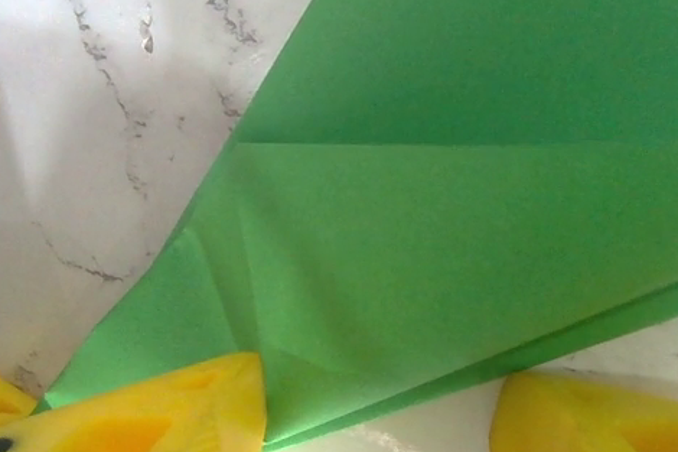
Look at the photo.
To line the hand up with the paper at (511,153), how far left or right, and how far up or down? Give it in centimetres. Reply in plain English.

Lining the jaws up with the paper requires a translation of 1.6 cm to the right and 4.0 cm up.

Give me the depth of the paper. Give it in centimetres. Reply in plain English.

The depth of the paper is 7.9 cm.

